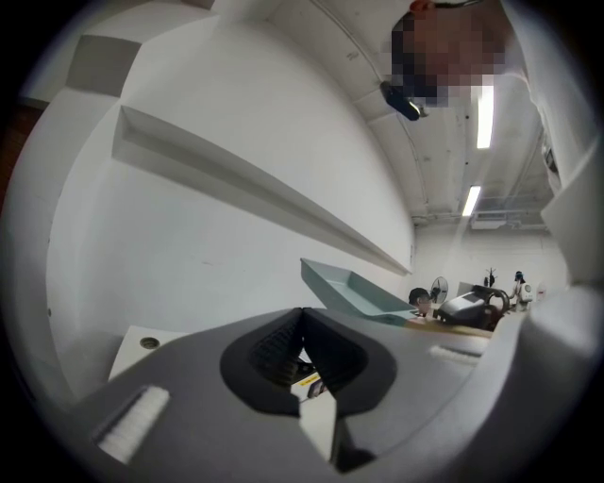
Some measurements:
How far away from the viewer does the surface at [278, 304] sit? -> 0.804 m
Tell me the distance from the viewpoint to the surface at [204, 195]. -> 0.544 m
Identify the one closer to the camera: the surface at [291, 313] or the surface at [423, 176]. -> the surface at [291, 313]
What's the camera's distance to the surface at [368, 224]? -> 1.297 m
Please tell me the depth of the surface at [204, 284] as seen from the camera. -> 0.539 m
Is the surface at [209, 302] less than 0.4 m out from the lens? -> no
